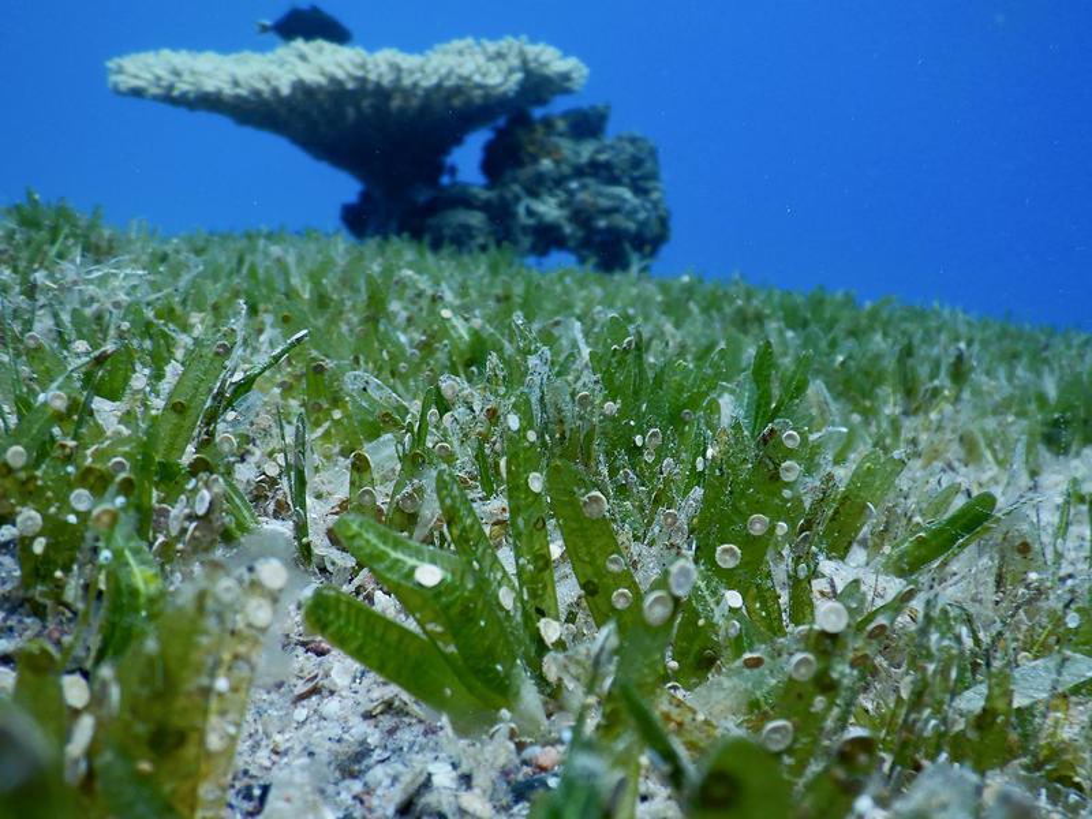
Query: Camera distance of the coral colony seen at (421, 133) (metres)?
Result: Its depth is about 1.601 m.
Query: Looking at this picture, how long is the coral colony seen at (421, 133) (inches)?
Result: 28.3 in.
